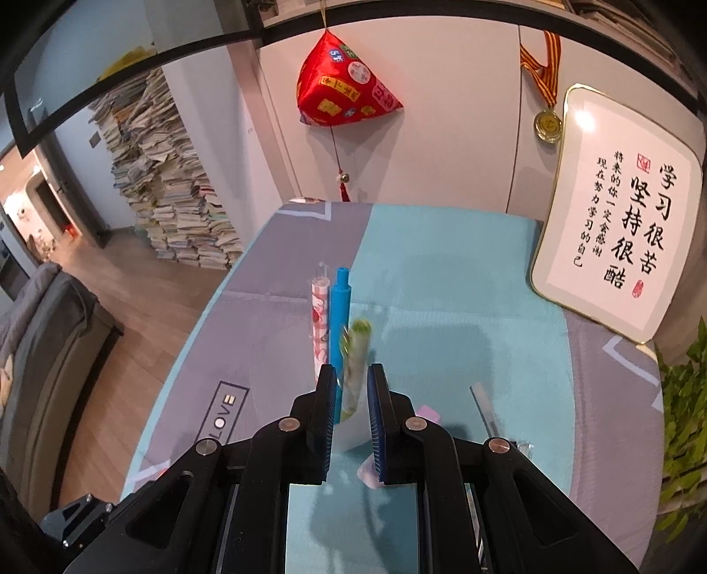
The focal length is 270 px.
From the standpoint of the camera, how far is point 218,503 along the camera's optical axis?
0.050m

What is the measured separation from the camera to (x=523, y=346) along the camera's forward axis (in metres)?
0.224

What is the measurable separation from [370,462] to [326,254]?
0.253 m

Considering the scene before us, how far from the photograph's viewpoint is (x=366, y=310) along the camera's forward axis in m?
0.283

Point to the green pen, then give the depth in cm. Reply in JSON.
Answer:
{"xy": [356, 349], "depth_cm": 12.9}

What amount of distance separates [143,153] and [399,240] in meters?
1.118

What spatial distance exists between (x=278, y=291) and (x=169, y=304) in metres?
1.167

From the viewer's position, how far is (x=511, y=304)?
254 millimetres

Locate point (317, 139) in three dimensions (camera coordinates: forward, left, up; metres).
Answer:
(0.538, 0.078, 0.369)

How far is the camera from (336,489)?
7.12 inches

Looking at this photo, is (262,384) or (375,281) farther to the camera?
(375,281)

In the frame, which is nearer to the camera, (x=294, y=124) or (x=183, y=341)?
(x=294, y=124)

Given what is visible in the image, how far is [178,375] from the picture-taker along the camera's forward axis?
269mm

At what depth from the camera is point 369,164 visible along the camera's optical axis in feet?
1.827

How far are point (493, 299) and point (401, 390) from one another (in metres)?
0.139

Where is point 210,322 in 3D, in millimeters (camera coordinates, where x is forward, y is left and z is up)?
(311, 178, -26)

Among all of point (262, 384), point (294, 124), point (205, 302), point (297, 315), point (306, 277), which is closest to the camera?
point (262, 384)

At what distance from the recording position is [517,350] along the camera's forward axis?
0.223 m

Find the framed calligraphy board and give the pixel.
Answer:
(619, 221)
